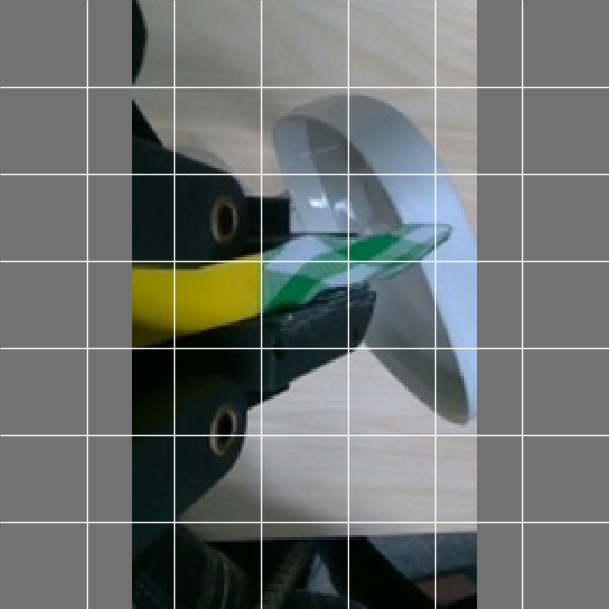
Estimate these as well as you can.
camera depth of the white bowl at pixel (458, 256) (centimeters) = 10
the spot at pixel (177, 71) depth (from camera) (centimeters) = 25
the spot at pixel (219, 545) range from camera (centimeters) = 35
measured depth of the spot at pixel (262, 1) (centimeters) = 25
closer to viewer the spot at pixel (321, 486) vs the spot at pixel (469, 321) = spot at pixel (469, 321)
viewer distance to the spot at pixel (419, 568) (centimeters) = 123
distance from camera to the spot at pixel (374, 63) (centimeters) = 27
